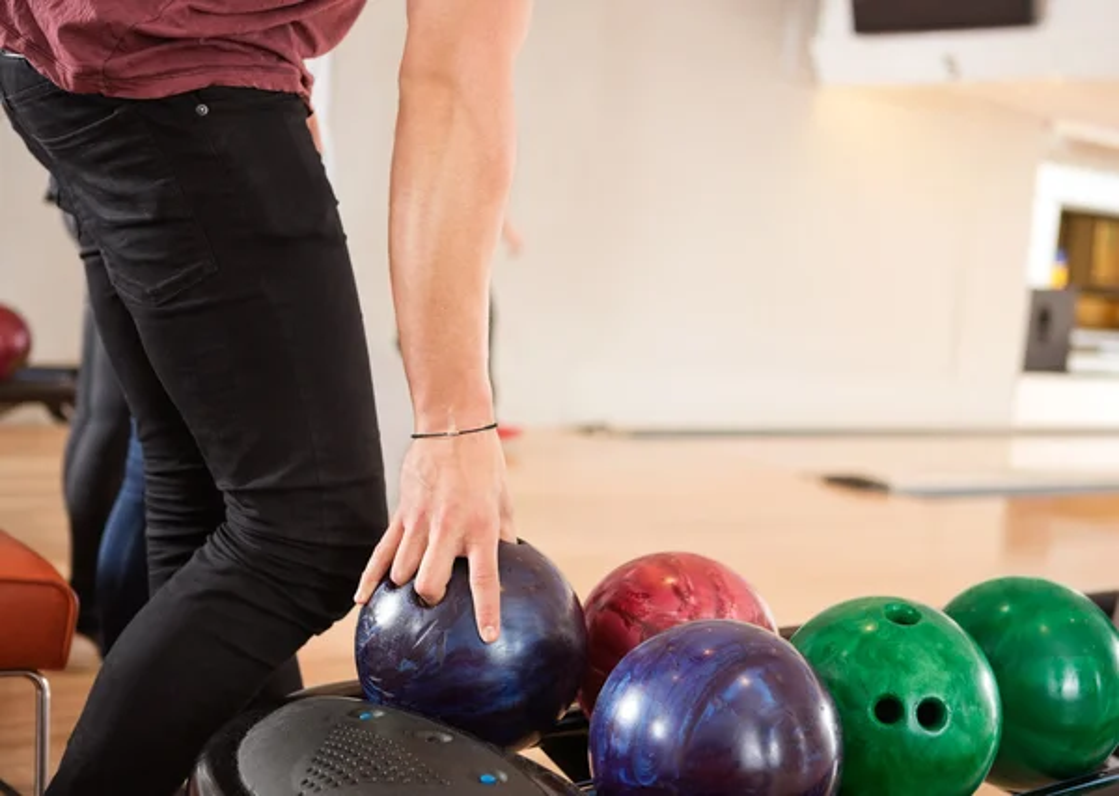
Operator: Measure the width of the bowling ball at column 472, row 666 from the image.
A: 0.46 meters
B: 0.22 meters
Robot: B
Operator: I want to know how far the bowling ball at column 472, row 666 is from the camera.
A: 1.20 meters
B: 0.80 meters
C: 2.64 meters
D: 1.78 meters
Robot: D
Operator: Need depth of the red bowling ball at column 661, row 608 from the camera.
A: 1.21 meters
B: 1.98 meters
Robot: B
